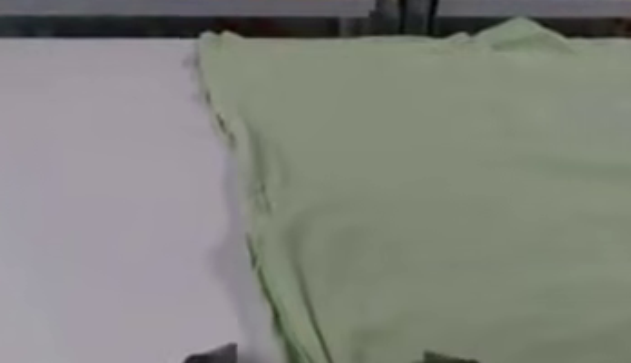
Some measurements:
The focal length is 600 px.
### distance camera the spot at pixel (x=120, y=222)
11.7 inches.

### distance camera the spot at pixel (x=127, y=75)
17.7 inches.

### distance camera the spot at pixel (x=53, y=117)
15.2 inches.

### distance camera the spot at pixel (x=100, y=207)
12.1 inches.

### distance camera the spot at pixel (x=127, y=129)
15.0 inches.

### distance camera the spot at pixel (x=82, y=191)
12.5 inches.

